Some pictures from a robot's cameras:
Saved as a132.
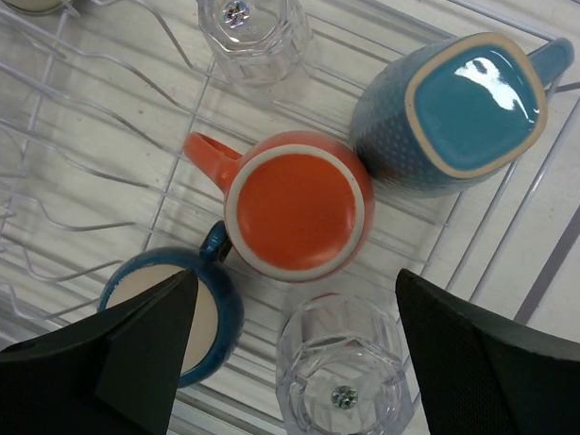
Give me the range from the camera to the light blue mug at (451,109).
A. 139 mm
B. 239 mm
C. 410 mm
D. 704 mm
A
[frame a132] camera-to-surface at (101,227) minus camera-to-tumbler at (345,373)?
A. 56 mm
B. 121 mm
B
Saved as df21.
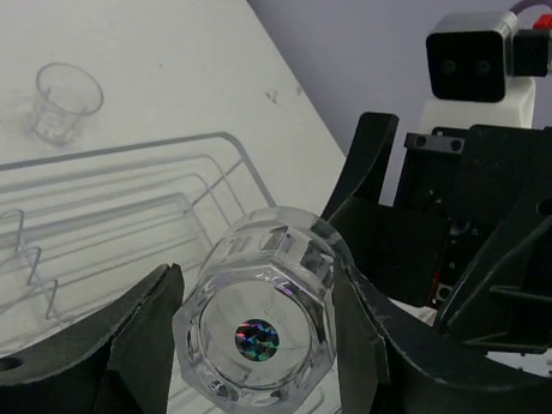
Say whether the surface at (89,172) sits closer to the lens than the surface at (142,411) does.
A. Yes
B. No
B
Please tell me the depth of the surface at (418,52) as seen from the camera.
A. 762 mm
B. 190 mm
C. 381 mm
A
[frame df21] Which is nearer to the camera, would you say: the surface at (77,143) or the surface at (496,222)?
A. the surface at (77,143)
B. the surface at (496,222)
B
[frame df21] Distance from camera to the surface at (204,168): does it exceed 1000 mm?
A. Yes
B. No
B
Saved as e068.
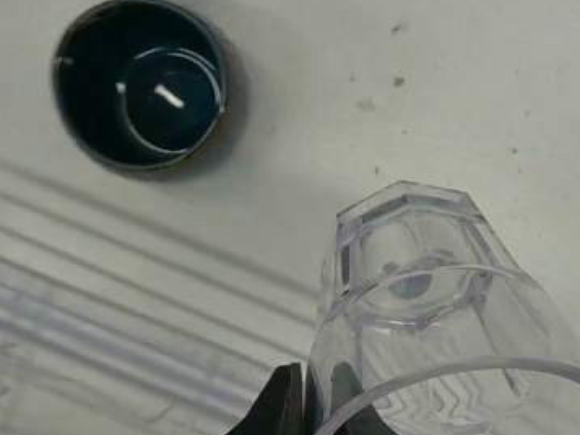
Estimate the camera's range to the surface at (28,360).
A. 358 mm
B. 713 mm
A
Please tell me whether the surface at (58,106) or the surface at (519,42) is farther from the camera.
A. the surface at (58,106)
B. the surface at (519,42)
B
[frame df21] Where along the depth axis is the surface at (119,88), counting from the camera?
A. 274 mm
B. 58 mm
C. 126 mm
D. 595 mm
D
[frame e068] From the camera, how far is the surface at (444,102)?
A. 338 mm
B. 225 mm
A
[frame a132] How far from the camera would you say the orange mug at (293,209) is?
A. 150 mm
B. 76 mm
A
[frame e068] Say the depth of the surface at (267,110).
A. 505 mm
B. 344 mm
B
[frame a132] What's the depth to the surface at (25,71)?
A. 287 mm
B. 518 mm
A
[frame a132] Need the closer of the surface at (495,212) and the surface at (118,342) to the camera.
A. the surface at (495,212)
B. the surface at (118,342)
B
